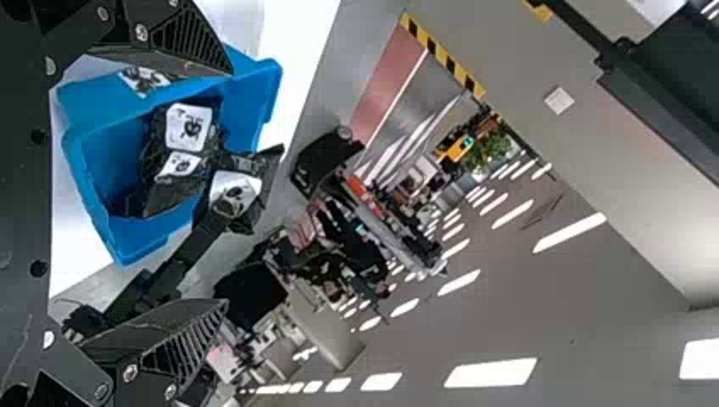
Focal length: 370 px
What distance is pixel (489, 221) from the camera at?
A. 11.15 meters B. 23.16 meters C. 16.07 meters D. 7.74 meters
D
Pixel (526, 356) or pixel (548, 197), farther from camera?
A. pixel (548, 197) B. pixel (526, 356)
A
Which is nearer in depth, pixel (606, 301) or pixel (424, 197)?
A. pixel (424, 197) B. pixel (606, 301)
B
What's the distance to pixel (448, 285) from the camera position?
A. 24.89 meters B. 6.30 meters C. 3.17 meters D. 12.52 meters
B
does the camera sit more than 2 meters from pixel (675, 299)
A. No B. Yes
B
